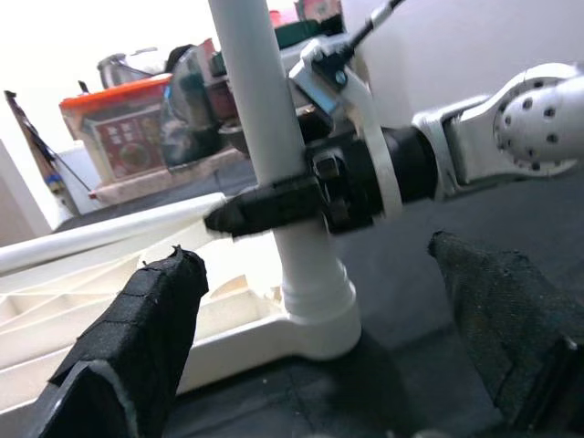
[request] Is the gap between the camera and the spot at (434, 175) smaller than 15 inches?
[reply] yes
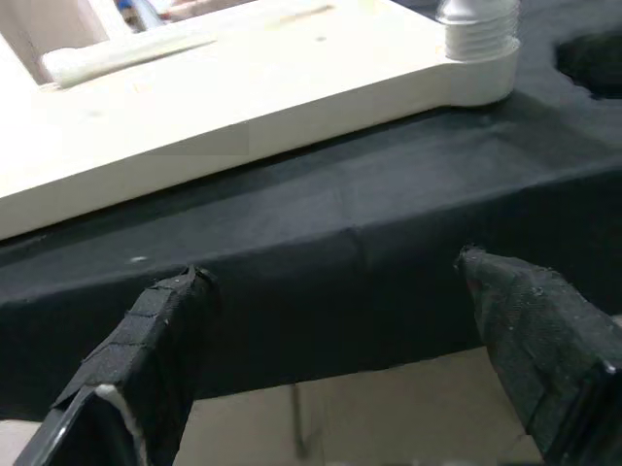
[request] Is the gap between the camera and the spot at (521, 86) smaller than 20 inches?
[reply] yes
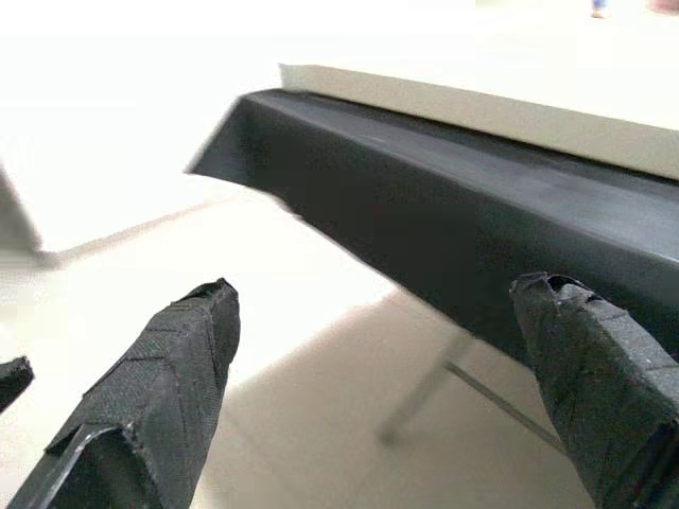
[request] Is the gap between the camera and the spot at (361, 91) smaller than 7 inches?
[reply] no
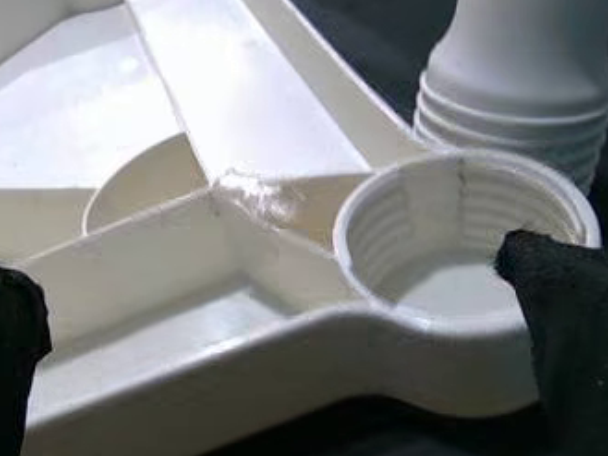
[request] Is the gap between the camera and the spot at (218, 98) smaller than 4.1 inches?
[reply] no
